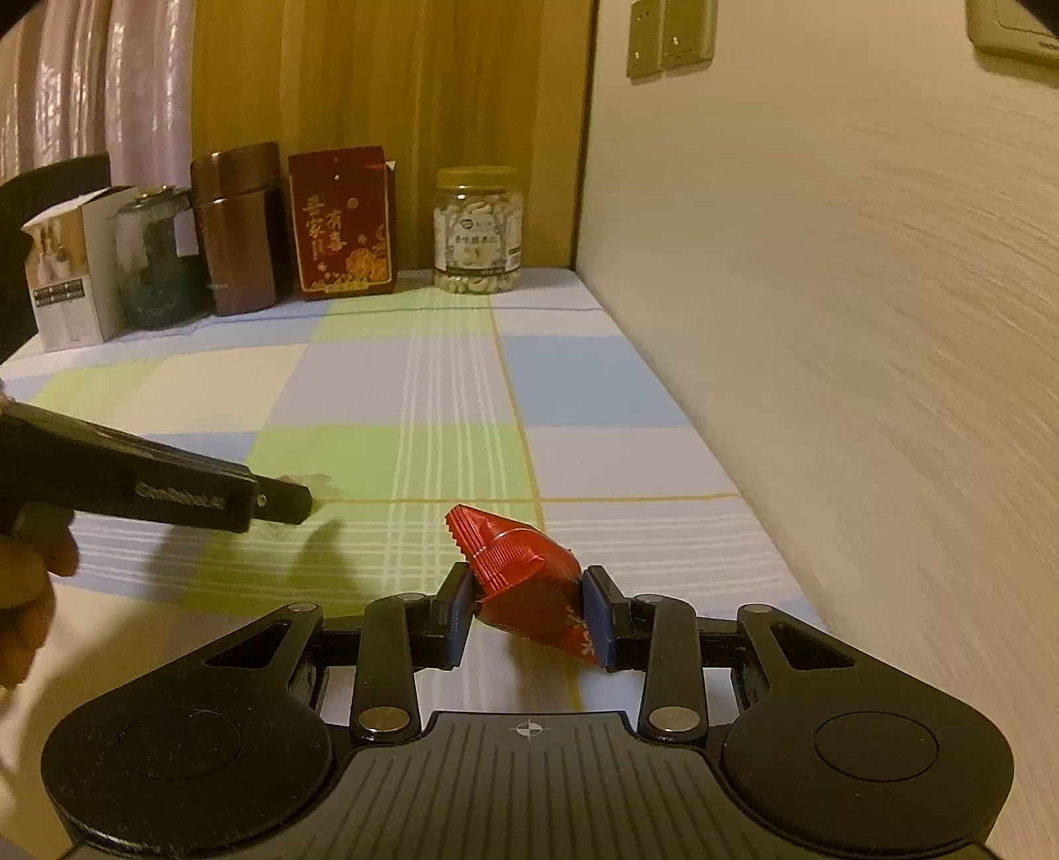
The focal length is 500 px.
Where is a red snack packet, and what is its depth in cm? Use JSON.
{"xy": [523, 583], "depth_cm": 12.5}
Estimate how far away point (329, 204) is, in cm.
44.2
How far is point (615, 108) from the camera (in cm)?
41.9
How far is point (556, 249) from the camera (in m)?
0.605
